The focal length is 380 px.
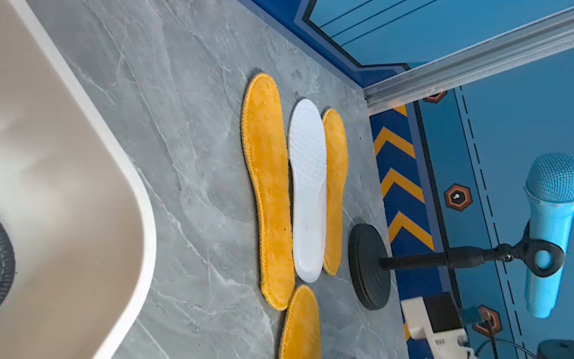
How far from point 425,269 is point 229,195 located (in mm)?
507

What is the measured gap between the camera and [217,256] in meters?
0.326

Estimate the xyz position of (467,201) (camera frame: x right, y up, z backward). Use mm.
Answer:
(313, -35, -718)

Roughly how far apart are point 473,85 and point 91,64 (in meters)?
0.678

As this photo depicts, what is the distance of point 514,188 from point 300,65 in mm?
415

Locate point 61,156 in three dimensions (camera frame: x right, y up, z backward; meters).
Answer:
(-0.117, 0.011, -0.186)

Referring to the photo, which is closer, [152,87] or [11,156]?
[11,156]

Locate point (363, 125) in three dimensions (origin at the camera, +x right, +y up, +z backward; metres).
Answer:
(0.133, 0.092, -0.705)

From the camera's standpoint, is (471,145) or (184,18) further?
(471,145)

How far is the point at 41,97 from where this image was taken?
170 millimetres

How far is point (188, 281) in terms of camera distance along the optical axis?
291mm

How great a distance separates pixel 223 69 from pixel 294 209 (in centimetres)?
16.6

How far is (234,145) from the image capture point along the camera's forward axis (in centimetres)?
37.9

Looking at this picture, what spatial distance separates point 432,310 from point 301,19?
15.73 inches

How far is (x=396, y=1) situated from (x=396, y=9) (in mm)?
20

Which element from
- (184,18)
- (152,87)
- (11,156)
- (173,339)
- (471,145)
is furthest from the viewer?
(471,145)

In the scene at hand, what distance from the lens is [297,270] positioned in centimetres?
42.1

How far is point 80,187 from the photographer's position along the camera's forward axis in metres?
0.192

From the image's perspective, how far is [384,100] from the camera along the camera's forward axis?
2.608 ft

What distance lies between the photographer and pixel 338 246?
1.662 feet

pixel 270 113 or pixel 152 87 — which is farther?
pixel 270 113

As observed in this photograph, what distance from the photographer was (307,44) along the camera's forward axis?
626 mm

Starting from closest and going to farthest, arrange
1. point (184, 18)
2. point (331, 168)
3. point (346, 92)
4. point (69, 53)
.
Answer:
point (69, 53) < point (184, 18) < point (331, 168) < point (346, 92)
